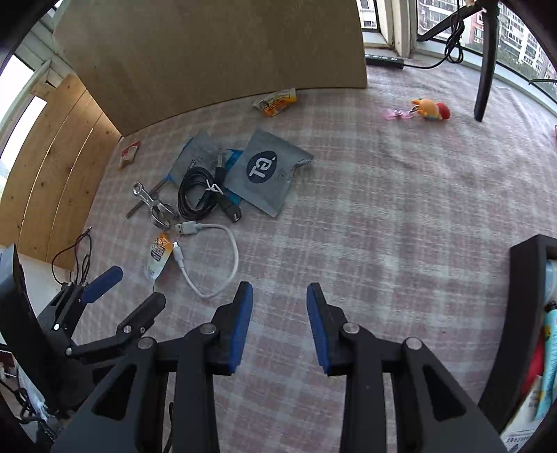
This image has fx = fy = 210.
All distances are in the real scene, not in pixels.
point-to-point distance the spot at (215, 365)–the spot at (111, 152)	57.3 cm
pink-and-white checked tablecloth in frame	Y
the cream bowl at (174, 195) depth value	Can't see any cream bowl
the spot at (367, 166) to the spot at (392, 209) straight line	4.7 cm
